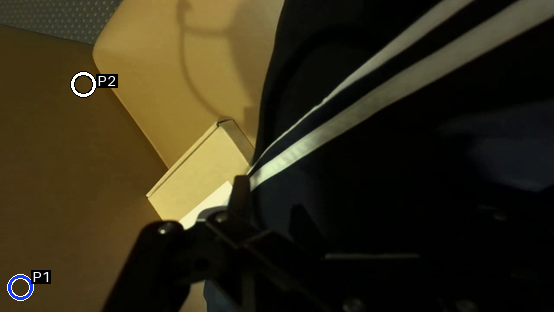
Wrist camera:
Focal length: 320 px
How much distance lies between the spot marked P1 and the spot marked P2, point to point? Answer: Close to 27.1 centimetres.
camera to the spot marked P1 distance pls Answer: Somewhere near 24.9 centimetres.
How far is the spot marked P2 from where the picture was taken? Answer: I'd estimate 42.3 centimetres.
